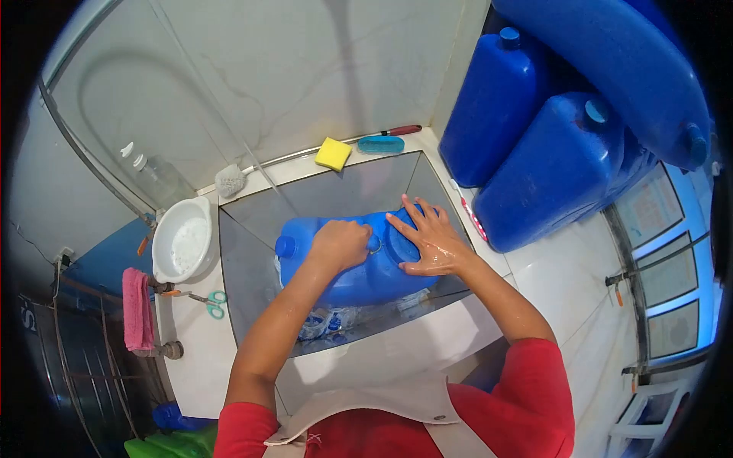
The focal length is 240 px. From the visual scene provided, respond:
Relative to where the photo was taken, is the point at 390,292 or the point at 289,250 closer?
the point at 289,250

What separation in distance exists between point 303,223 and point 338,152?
23.4 centimetres

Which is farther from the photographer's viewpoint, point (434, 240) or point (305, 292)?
point (434, 240)

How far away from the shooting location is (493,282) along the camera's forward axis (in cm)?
34.0

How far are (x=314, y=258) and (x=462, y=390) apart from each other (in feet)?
0.971

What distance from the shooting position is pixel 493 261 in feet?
1.696

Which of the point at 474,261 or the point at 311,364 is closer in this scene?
the point at 474,261

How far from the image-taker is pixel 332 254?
354 mm

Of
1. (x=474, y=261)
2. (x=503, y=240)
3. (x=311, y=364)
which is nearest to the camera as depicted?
(x=474, y=261)

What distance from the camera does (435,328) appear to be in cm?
44.9

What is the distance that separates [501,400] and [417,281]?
0.280 metres

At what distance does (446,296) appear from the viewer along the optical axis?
0.852 m

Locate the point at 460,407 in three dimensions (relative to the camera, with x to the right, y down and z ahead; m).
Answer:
(0.102, 0.209, 0.200)

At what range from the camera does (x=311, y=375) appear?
0.403 m

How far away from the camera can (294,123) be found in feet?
1.672

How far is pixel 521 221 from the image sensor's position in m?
0.393

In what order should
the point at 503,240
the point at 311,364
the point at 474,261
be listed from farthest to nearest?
the point at 503,240 → the point at 311,364 → the point at 474,261

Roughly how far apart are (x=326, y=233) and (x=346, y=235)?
0.033 meters

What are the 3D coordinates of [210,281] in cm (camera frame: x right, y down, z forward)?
(-38.7, 12.6, 45.6)

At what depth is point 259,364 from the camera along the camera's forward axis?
250 mm

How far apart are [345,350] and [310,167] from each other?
45.4 cm

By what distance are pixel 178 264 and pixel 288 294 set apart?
396 millimetres

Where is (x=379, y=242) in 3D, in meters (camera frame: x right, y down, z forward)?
(0.013, 0.025, 0.430)
